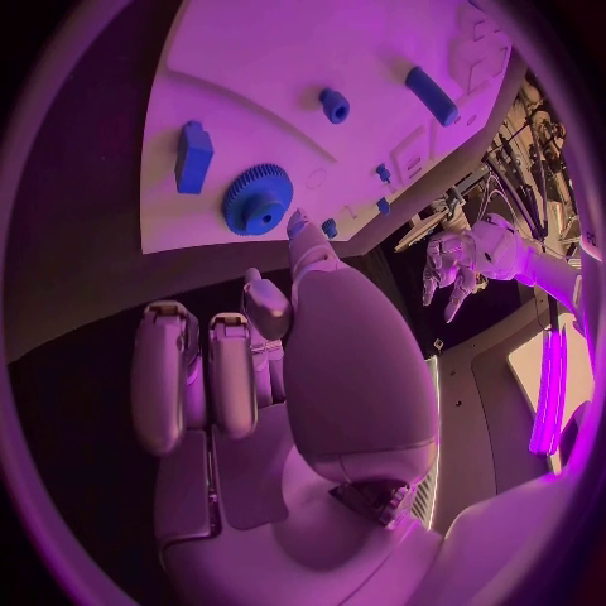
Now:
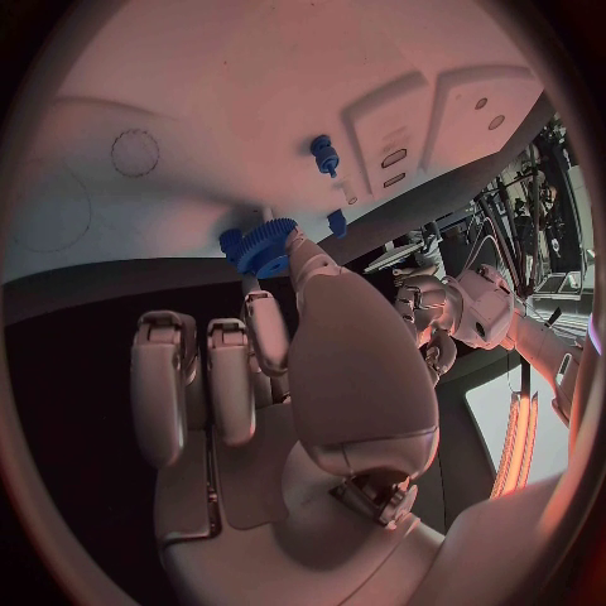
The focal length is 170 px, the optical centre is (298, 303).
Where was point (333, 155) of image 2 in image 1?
[388, 173]
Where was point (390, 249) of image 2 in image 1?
[417, 222]
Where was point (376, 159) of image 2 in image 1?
[405, 167]
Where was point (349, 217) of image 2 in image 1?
[390, 201]
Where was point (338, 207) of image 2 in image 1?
[384, 196]
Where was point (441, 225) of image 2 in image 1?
[461, 188]
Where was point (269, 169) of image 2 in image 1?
[357, 183]
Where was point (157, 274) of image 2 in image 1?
[273, 255]
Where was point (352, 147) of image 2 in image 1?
[393, 164]
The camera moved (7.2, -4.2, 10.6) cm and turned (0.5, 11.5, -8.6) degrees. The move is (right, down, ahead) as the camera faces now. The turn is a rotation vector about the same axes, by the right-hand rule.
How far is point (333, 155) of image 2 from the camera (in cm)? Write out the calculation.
In image 1: (388, 173)
Lens distortion: too large to triangulate
Depth by eye ≈ 8.3 cm
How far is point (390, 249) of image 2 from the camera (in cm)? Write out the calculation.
In image 1: (417, 222)
Lens distortion: too large to triangulate
Depth by eye ≈ 133.8 cm
